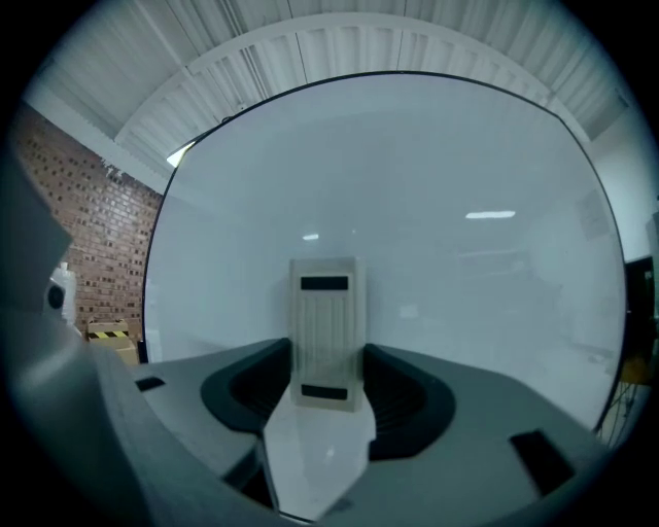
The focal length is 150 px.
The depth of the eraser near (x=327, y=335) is 4 in.
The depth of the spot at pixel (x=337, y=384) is 3 in.
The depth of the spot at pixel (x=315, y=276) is 4 in.
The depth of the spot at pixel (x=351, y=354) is 3 in.
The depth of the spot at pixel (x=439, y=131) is 6 in.
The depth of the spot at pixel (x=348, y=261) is 4 in.
